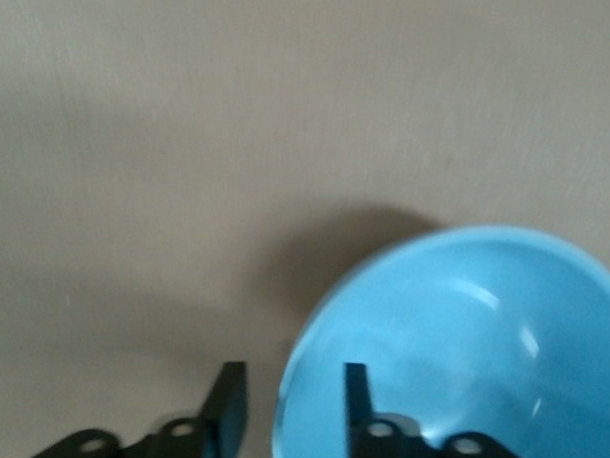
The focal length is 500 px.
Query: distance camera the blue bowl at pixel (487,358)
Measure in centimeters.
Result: 19.9
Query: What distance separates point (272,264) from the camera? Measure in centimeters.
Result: 19.9
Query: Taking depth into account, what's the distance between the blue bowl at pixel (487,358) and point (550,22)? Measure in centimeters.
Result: 13.8
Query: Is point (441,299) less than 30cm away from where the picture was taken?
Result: yes
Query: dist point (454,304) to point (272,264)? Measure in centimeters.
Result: 7.4
